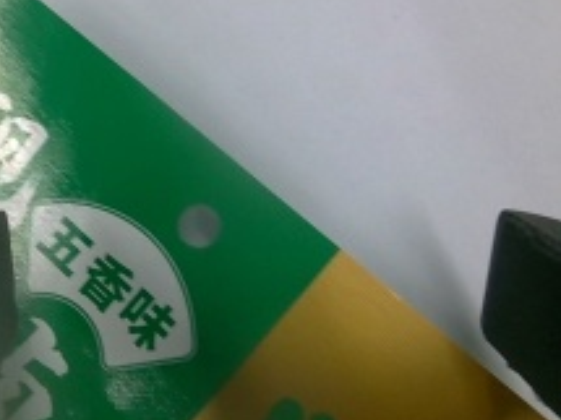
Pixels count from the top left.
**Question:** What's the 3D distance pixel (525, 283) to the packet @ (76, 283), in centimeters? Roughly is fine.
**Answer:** approximately 8 cm

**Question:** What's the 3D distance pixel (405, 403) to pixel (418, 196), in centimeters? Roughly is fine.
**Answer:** approximately 4 cm

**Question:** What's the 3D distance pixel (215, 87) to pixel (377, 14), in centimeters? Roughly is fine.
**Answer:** approximately 4 cm

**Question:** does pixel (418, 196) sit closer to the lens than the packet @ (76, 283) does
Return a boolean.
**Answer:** false

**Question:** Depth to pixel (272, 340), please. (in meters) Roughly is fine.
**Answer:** approximately 0.10 m

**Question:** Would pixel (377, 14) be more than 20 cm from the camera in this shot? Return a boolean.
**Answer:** false

